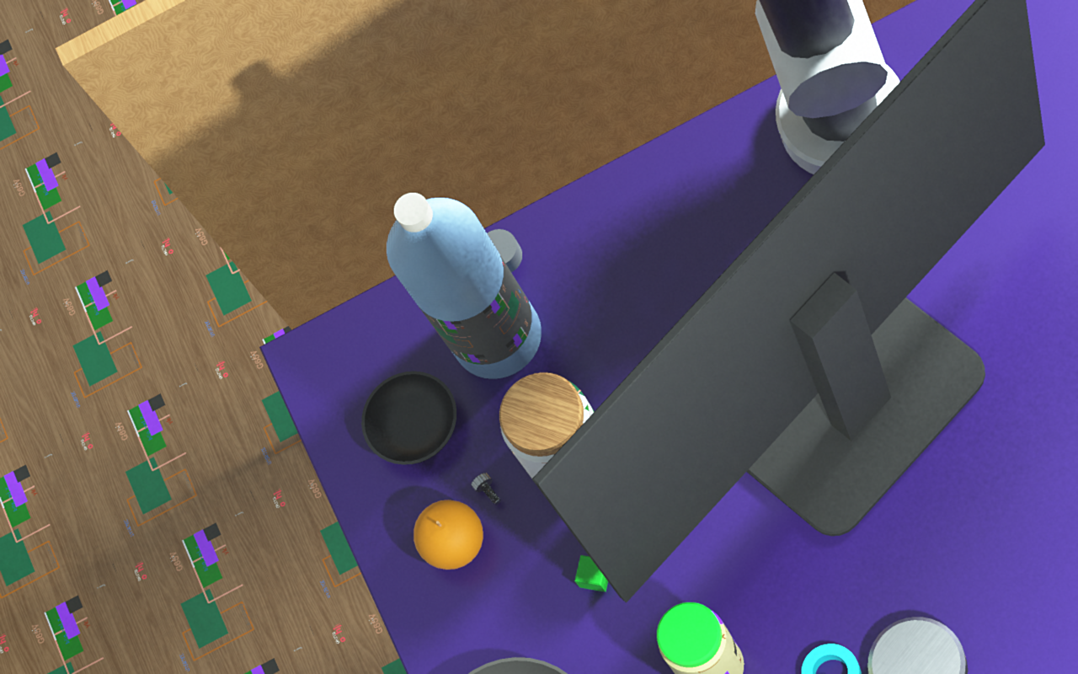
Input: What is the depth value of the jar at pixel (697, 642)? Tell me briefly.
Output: Roughly 237 centimeters from the viewpoint.
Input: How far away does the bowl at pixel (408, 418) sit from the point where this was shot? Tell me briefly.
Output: Somewhere near 263 centimeters.
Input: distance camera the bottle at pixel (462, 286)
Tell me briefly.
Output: Roughly 243 centimeters.
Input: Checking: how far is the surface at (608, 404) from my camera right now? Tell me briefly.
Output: 212 centimeters or so.
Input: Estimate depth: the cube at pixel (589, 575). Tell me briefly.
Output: It's 251 centimeters away.
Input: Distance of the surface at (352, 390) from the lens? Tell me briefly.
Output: Looks like 266 centimeters.
